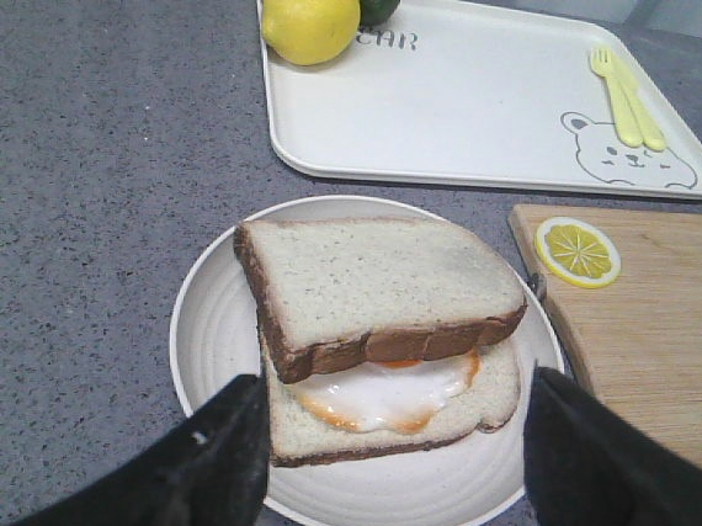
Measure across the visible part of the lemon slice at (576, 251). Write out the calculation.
Actual size ≈ 6.0 cm
Opposite edges: (535, 231), (620, 274)
Apparent size = √((620 - 535)² + (274 - 231)²) = 95 px
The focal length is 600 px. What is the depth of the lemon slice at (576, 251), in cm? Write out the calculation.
Distance from the camera = focal length · actual size / apparent size = 600 · 6.0 / 95 = 37.9 cm
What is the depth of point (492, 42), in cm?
59.1
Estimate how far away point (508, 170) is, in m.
0.462
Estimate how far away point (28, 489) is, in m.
0.245
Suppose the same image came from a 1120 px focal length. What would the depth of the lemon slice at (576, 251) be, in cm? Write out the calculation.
Distance from the camera = focal length · actual size / apparent size = 1120 · 6.0 / 95 = 70.7 cm
